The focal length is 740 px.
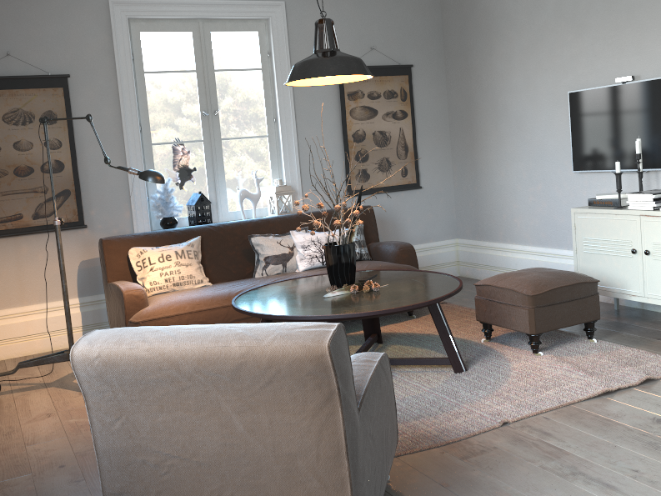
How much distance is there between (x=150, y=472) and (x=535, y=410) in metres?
1.91

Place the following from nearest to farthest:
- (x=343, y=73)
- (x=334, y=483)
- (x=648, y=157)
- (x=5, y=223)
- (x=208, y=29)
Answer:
(x=334, y=483)
(x=343, y=73)
(x=648, y=157)
(x=5, y=223)
(x=208, y=29)

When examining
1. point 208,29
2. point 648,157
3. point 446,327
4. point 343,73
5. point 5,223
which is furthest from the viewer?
point 208,29

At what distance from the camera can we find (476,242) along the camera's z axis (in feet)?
22.3

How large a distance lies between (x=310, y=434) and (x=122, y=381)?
0.56 m

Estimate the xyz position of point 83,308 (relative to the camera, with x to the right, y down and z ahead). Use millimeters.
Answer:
(-1852, 449, 5579)

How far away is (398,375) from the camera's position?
4.10 m

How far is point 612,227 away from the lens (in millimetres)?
4695

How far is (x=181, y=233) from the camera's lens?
5288 millimetres

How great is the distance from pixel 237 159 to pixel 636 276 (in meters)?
3.20

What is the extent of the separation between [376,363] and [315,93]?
13.7 feet

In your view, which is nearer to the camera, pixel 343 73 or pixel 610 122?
pixel 343 73

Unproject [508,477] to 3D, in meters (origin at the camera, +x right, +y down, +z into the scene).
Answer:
(0.67, 0.86, 2.80)

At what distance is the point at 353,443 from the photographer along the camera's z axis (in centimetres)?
209

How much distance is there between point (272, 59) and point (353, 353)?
9.04ft

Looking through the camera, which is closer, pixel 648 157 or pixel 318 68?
pixel 318 68

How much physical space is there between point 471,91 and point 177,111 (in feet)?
8.55

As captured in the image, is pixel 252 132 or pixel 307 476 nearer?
pixel 307 476

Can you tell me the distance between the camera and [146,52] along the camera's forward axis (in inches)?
224

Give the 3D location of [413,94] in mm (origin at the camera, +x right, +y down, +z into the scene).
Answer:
(768, -1412, 6752)

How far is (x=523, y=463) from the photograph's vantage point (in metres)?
2.91

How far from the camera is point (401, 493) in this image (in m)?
2.75

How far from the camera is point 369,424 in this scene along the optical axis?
7.51 ft
